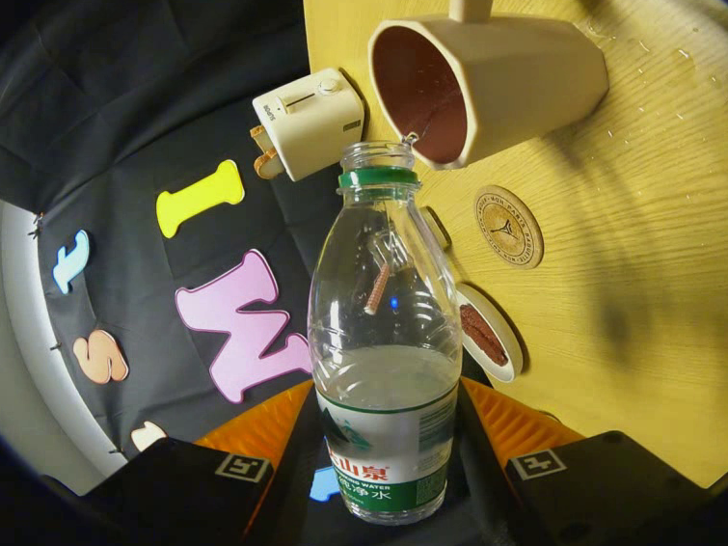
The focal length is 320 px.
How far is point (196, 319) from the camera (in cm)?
67.8
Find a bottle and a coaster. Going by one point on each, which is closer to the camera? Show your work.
Bottle: pixel (382, 306), depth ~ 10.0 cm
Coaster: pixel (502, 214), depth ~ 29.3 cm
Depths: 10.0 < 29.3
Closer to the camera: bottle
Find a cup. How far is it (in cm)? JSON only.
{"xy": [485, 79], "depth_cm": 8.9}
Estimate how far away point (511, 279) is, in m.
0.345
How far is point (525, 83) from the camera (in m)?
0.097
